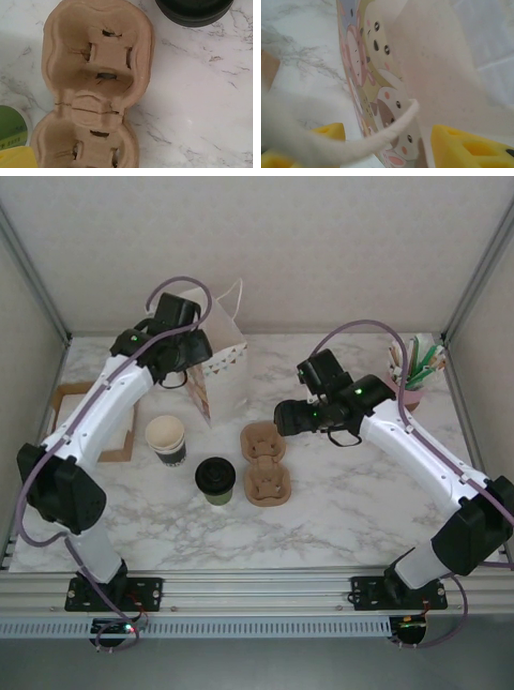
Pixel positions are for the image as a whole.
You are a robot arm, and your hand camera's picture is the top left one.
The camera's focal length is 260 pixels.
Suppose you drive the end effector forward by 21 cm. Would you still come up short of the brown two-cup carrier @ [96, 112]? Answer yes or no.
No.

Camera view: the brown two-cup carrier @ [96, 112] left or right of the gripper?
Left.

